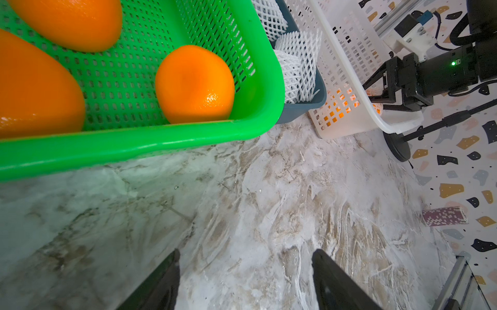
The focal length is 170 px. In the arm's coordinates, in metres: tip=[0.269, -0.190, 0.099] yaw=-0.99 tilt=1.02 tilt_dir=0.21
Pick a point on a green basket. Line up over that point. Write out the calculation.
Green basket: at (206, 21)
Spot straight below the gripper: (198, 256)
Gap right in the picture ~ -0.035 m (measured in the arm's xy plane; from this camera angle, the point appears right of the landing spot)
Gap up in the picture ~ 0.222 m
Picture right, in the arm's axes = (cos(yaw), sin(yaw)) = (cos(-0.99), sin(-0.99)) = (0.549, -0.836)
Picture up, in the arm's axes = (-sin(yaw), cos(yaw)) = (0.836, 0.549)
Move = gap right * picture right + gap up * picture up = -0.035 * (0.549, -0.836) + 0.222 * (0.836, 0.549) = (0.166, 0.151) m
Goal = tip + move = (0.269, -0.190) + (0.166, 0.151) = (0.435, -0.039) m
Distance to move = sqrt(0.166**2 + 0.151**2) = 0.224 m
Lined up to begin with (within 0.02 m)? 0.224 >= 0.02, so no
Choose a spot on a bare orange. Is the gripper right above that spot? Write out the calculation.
Bare orange: at (81, 25)
Spot straight below the gripper: (198, 256)
Gap right in the picture ~ -0.124 m
Gap up in the picture ~ 0.153 m
Picture right, in the arm's axes = (cos(yaw), sin(yaw)) = (cos(-0.99), sin(-0.99)) = (0.549, -0.836)
Picture up, in the arm's axes = (-sin(yaw), cos(yaw)) = (0.836, 0.549)
Move = gap right * picture right + gap up * picture up = -0.124 * (0.549, -0.836) + 0.153 * (0.836, 0.549) = (0.060, 0.188) m
Goal = tip + move = (0.269, -0.190) + (0.060, 0.188) = (0.329, -0.002) m
Distance to move = sqrt(0.060**2 + 0.188**2) = 0.197 m
Lined up (within 0.02 m)? 0.197 >= 0.02, so no
